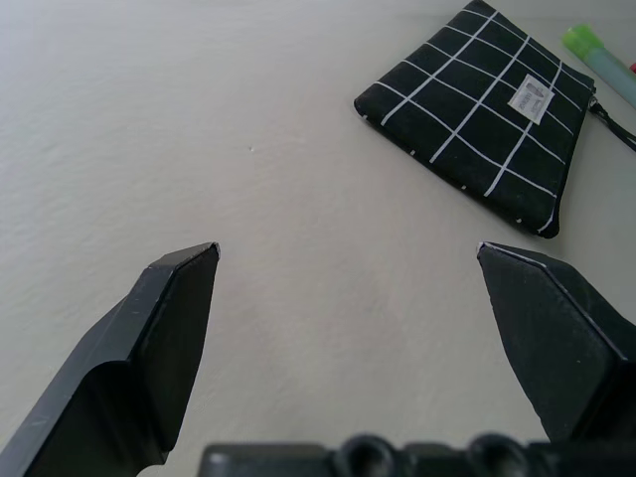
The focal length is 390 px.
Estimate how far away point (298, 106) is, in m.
0.225
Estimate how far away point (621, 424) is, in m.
0.061
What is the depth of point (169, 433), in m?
0.070
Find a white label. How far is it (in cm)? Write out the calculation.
Position in the image: (533, 96)
Endpoints: (518, 89), (545, 107)
Size in pixels = √((545 - 518)² + (107 - 89)²) = 32 px
Real size ≈ 2.3 cm
Depth = focal length × real size / size in pixels = 390 × 2.3 / 32 = 28.0 cm
